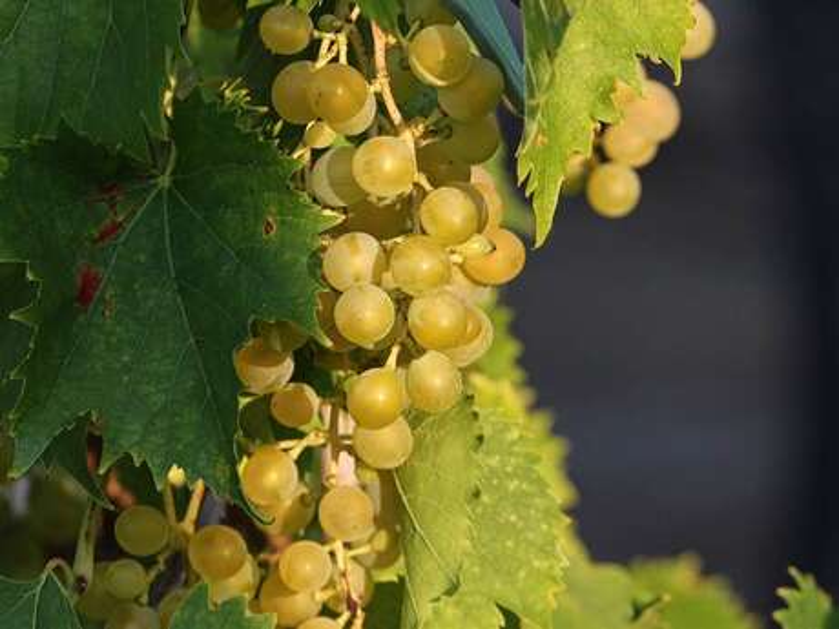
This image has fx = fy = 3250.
A gripper closing on the small unripe grape at pixel (498, 259) needs an opening of about 1.4 centimetres.
Looking through the camera, the green grape leaf at pixel (476, 524) is about 76.3 centimetres away.
Physically, the green grape at pixel (378, 219) is about 1.5 centimetres in length.
